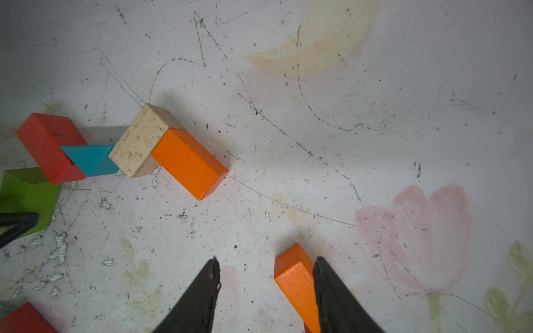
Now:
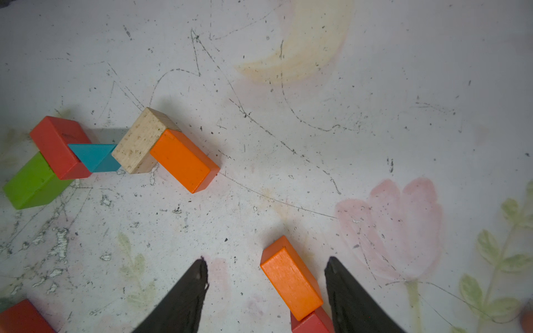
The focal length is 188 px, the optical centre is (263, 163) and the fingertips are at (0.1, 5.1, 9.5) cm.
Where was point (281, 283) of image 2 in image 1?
[297, 297]
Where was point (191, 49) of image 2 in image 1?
[195, 35]
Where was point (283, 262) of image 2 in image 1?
[299, 276]
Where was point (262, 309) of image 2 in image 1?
[273, 317]
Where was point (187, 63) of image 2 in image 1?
[190, 52]
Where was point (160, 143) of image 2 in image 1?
[163, 144]
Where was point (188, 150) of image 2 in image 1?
[194, 153]
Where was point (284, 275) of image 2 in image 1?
[301, 289]
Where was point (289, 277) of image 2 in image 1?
[305, 290]
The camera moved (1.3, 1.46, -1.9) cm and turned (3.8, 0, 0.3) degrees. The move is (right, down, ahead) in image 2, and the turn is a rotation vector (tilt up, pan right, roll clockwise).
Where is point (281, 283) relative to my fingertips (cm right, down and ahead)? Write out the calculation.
In image 1: (297, 297)
Lens distortion: small
Without the rotation = (297, 297) rotated by (-3.8, 0, -0.3) degrees = (300, 317)
Shift in y = 317 - 283 = 34 px
Pixels from centre = 317 - 163 = 154 px
Depth = (focal length × move down - pixels from centre × move ahead) / shift = (188 × 1.46 - 154 × (-1.9)) / 34 = (274.48 - (-292.6)) / 34 = 567.08 / 34 = 16.7 cm
Right of the camera ≈ 1.6 cm
Down from the camera ≈ 10.0 cm
Offset = (right, down, depth) - fingertips = (1.6, 10.0, 16.7) - (0.1, 5.1, 9.5) = (1.5, 4.9, 7.2) cm
Would the fingertips close on that exact spot? no
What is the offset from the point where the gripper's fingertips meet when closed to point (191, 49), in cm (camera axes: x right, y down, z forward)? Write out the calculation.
In image 1: (195, 35)
Lens distortion: small
Without the rotation = (195, 35) rotated by (-3.8, 0, -0.3) degrees = (197, 53)
Shift in x = 197 - 191 = 6 px, too small to triangulate
Estimated depth ≈ 21.1 cm
Right of the camera ≈ -8.1 cm
Down from the camera ≈ -12.0 cm
Offset = (right, down, depth) - fingertips = (-8.1, -12.0, 21.1) - (0.1, 5.1, 9.5) = (-8.2, -17.1, 11.6) cm
Would the fingertips close on that exact spot? no
